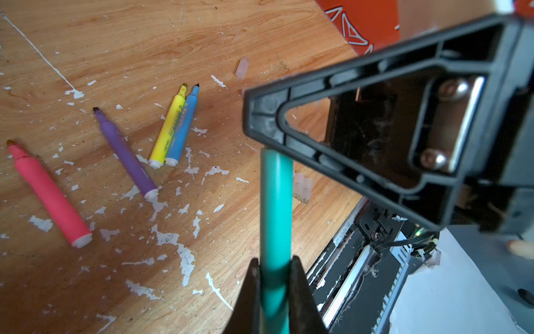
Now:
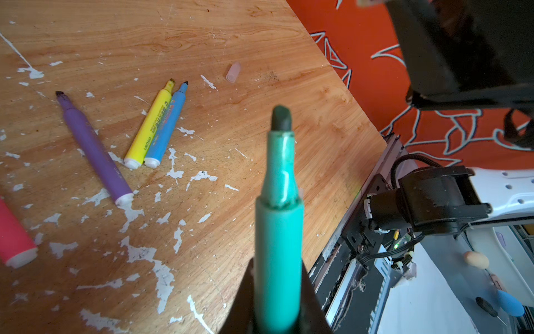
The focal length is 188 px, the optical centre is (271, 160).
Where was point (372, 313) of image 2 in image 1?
[385, 297]
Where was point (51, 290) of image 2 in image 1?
[104, 265]
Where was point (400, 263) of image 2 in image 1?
[421, 250]
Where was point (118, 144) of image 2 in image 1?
[144, 148]
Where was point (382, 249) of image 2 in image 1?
[401, 236]
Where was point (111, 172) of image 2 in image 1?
[139, 172]
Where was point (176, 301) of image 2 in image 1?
[197, 277]
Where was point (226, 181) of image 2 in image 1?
[237, 175]
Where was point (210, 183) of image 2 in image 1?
[223, 176]
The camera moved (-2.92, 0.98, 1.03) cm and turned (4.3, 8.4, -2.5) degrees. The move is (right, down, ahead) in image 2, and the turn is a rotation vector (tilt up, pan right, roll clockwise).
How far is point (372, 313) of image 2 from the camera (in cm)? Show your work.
In image 1: (385, 297)
Lens distortion: small, but non-square pixels can throw off triangulation
Depth by eye: about 28.1 cm
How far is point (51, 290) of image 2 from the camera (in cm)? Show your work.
In image 1: (104, 265)
Lens distortion: small, but non-square pixels can throw off triangulation
Depth by eye: about 14.2 cm
